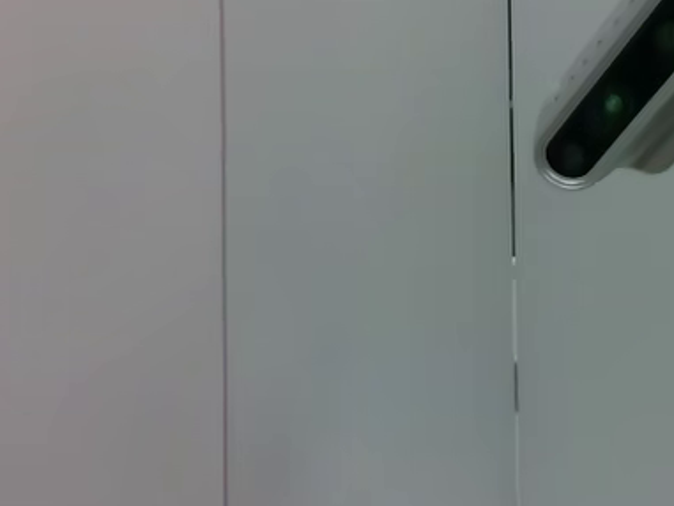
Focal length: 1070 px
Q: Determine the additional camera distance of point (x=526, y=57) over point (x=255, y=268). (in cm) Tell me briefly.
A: 29.7 cm more distance.
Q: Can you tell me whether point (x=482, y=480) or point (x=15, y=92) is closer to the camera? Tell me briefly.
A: Going with point (x=15, y=92).
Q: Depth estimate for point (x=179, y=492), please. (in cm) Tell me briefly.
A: Looks like 57.3 cm.
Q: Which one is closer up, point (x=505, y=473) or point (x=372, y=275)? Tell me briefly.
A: Closer: point (x=372, y=275)
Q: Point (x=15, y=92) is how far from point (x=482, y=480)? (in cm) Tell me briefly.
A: Approximately 54.8 cm.
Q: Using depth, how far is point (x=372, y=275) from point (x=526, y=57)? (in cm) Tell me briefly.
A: ~29.7 cm
